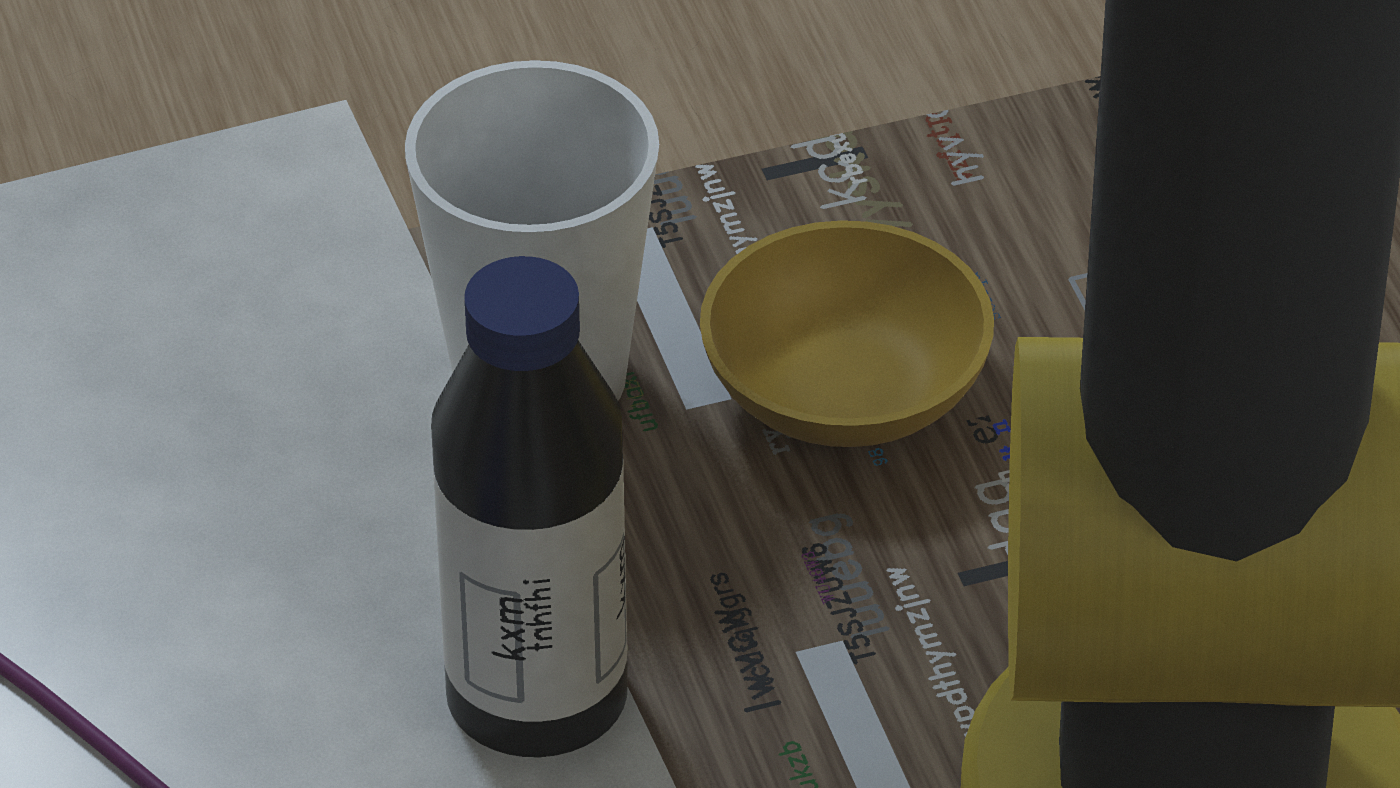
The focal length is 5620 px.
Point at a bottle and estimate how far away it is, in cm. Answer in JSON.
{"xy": [530, 520], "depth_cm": 149.4}
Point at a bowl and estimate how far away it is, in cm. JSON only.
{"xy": [846, 331], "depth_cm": 167.8}
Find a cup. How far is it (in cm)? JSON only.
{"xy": [534, 175], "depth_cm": 164.8}
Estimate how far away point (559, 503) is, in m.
1.492
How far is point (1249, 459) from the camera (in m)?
1.373
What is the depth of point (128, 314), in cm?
168.7
